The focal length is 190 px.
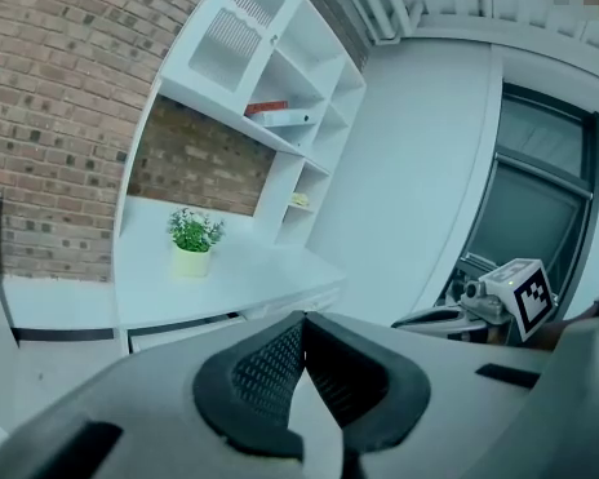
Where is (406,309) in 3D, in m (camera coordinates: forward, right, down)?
(1.129, 0.667, 0.454)

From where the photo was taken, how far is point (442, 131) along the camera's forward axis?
978 millimetres

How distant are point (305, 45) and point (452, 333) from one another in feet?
4.357

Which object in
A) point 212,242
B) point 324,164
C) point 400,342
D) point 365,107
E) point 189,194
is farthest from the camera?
point 365,107

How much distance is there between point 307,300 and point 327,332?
747 mm

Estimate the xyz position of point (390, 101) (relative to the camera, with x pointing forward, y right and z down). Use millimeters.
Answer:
(1159, 684, -1016)

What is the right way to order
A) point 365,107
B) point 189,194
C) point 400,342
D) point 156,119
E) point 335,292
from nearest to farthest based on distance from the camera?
point 400,342
point 156,119
point 189,194
point 335,292
point 365,107

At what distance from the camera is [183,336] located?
1.551ft

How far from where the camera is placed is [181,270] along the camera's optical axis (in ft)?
1.648

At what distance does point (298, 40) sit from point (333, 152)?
0.690 metres

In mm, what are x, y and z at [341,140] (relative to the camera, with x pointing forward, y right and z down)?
(1096, 261, -613)

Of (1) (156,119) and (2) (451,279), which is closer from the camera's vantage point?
(1) (156,119)

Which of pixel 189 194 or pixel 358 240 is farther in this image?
pixel 358 240

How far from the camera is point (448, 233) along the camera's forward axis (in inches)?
39.18

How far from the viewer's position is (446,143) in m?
0.973

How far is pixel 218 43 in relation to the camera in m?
0.410

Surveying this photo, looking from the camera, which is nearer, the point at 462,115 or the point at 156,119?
the point at 156,119

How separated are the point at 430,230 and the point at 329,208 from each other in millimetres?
702

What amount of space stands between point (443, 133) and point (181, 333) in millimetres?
1644

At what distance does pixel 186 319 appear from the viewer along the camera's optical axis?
39.2cm

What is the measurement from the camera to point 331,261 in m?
1.411

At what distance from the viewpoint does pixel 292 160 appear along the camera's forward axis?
3.180 feet

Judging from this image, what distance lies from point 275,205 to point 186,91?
2.225 ft
